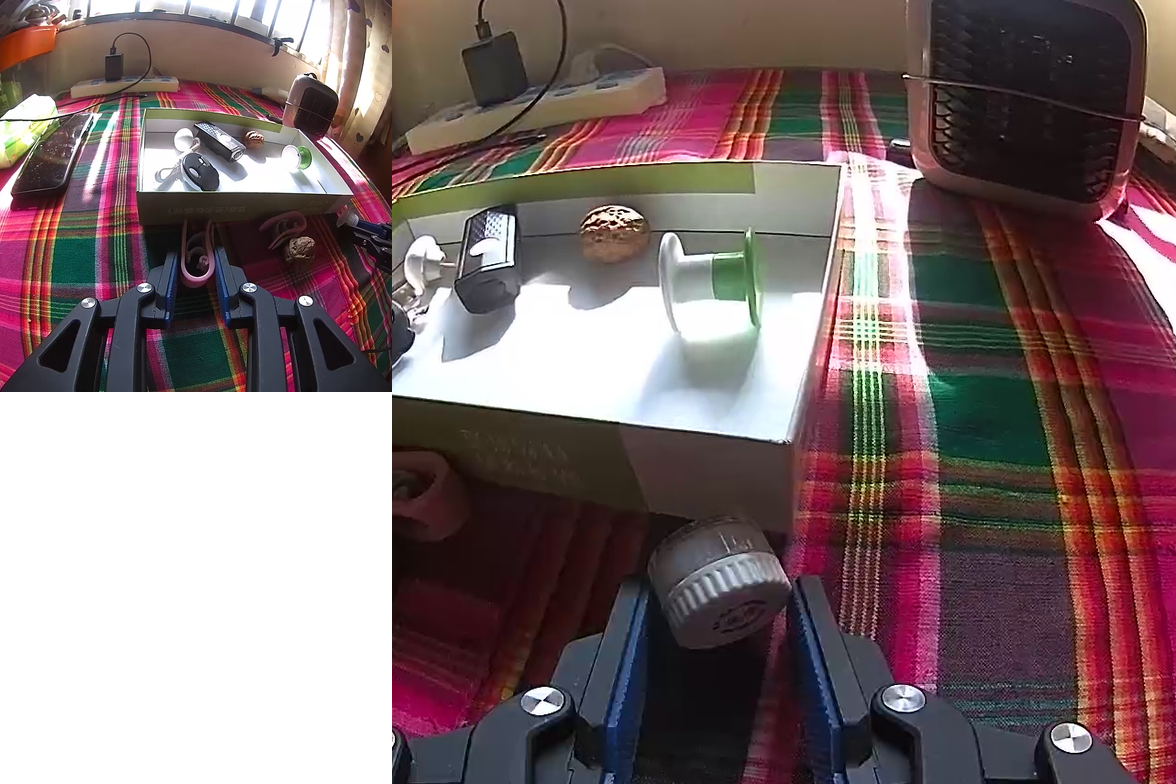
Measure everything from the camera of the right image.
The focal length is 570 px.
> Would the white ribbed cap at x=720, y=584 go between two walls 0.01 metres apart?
no
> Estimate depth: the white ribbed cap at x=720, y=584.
approx. 0.106 metres
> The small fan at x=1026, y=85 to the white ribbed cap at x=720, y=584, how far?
approx. 0.246 metres
